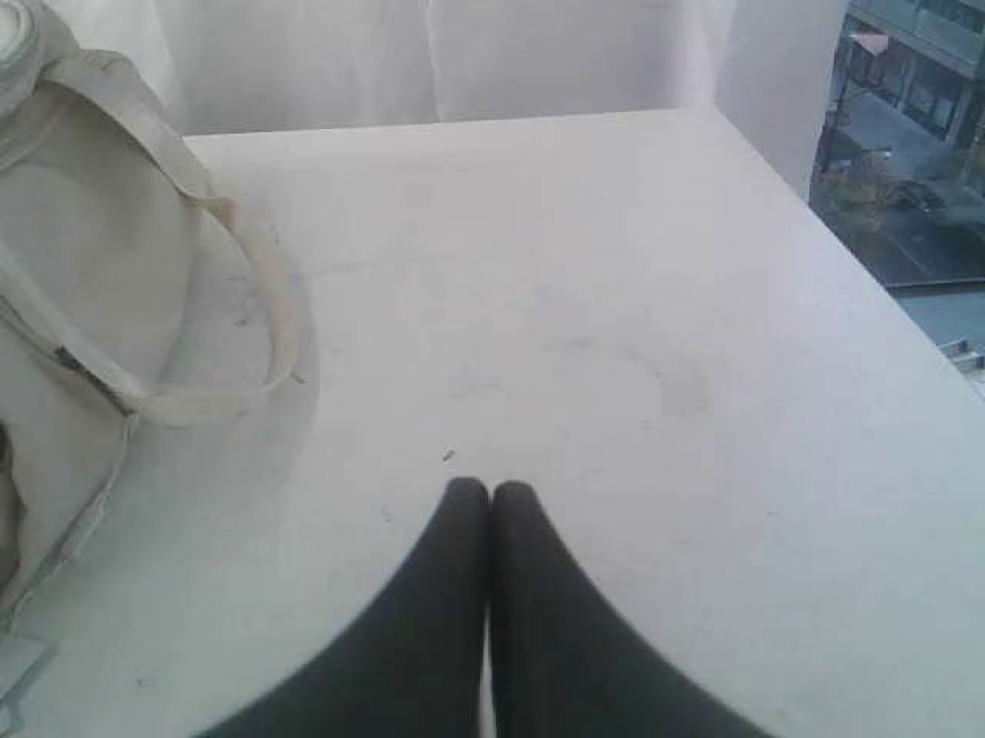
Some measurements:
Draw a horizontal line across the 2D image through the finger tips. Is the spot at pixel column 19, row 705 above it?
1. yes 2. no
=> 2
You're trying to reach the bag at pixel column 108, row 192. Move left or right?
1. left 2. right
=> 1
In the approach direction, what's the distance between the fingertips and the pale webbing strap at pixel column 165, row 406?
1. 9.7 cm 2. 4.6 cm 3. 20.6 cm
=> 3
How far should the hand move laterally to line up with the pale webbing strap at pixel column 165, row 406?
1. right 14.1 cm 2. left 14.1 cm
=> 2
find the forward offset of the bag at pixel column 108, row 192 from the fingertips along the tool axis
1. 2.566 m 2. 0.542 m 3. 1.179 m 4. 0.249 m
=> 4
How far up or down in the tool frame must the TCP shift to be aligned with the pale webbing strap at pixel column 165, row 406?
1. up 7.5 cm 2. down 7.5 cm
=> 2
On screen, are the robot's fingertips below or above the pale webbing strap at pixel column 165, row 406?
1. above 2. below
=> 2
